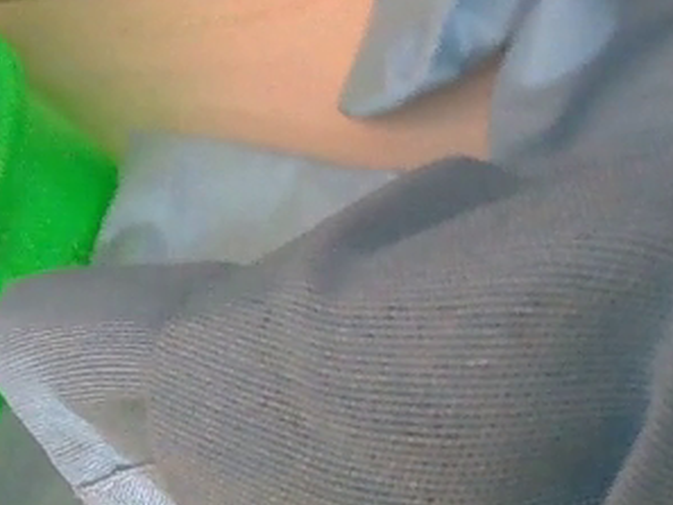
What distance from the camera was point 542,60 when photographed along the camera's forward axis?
12.78 inches

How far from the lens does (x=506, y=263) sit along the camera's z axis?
0.198ft

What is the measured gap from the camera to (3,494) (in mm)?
469

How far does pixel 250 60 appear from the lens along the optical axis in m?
0.466

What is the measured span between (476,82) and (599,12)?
0.247 feet

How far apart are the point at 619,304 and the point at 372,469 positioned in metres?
0.020

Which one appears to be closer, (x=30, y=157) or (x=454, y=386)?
(x=454, y=386)

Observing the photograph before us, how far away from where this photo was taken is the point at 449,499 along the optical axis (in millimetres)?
56

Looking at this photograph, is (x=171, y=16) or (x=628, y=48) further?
(x=171, y=16)

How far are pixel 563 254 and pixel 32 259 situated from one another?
431 mm

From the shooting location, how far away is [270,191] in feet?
1.416

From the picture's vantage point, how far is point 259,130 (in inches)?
17.71

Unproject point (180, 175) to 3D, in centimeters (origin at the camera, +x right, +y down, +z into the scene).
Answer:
(-7.9, -3.8, 46.8)

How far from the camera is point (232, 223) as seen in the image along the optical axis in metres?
0.443

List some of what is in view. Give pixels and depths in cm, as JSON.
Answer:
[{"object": "light blue shirt", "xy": [588, 379], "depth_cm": 5.6}]

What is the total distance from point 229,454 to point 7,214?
386mm

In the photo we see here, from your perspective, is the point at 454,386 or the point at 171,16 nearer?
the point at 454,386

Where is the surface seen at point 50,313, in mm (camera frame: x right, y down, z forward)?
(-28, 6, 89)
